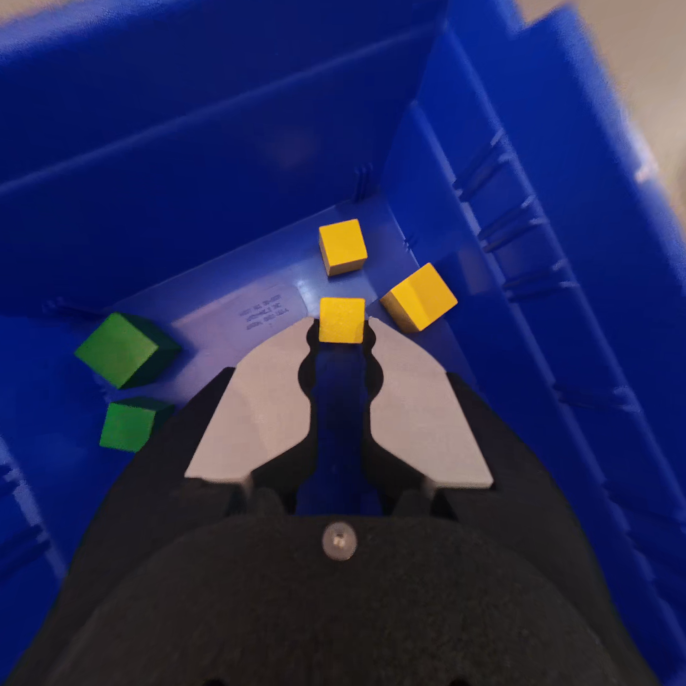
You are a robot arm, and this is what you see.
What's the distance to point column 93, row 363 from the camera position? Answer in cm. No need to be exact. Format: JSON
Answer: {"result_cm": 12}
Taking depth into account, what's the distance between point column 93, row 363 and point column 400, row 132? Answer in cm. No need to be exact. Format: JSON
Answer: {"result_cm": 17}
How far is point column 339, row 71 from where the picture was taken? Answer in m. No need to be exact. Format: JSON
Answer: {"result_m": 0.09}
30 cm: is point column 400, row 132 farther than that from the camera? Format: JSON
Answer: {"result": false}
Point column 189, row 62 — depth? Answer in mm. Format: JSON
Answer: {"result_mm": 72}
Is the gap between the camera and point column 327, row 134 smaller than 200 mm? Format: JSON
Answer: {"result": true}
